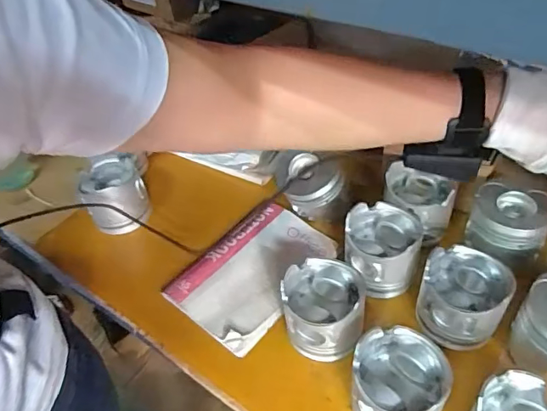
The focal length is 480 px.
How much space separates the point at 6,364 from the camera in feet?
1.342

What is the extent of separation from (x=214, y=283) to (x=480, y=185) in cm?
36.0

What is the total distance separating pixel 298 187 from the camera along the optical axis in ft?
2.093

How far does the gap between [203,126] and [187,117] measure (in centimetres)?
1.3

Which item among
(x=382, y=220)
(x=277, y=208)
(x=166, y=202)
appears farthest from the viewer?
(x=166, y=202)

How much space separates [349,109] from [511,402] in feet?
1.084

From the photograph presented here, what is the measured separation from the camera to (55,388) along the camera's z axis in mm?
461

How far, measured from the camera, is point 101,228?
0.727 m

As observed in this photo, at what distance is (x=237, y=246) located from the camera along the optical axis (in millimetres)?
665

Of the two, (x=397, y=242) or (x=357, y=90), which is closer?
(x=357, y=90)

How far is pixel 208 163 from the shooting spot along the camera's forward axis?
810 millimetres

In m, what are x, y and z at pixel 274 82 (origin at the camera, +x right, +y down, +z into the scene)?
(0.001, -0.090, 0.355)

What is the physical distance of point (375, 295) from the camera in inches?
23.40

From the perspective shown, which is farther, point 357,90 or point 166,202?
point 166,202

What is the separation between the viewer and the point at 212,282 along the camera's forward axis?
24.75 inches

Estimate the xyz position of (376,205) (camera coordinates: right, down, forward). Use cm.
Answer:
(13.0, 0.1, 60.7)

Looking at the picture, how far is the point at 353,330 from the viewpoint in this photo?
0.554m

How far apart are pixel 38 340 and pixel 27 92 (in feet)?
1.057

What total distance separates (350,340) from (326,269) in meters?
0.086

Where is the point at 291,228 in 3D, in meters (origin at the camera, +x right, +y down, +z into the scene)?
(0.026, 0.032, 0.679)

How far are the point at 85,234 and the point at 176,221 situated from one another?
0.141 meters

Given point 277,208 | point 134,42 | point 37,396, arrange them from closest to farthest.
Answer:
1. point 134,42
2. point 37,396
3. point 277,208

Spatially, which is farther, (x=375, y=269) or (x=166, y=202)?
(x=166, y=202)
